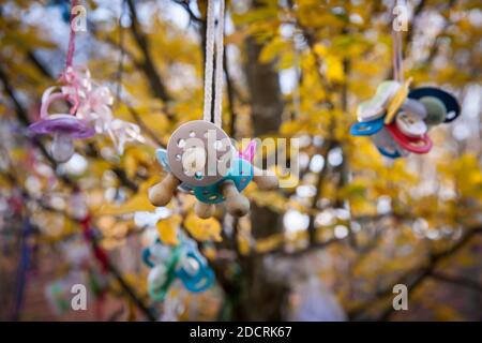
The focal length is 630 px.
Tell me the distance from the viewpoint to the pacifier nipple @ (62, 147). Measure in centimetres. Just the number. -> 47.5
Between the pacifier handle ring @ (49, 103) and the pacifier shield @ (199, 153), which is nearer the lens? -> pacifier shield
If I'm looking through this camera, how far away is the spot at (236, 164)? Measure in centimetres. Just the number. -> 40.2
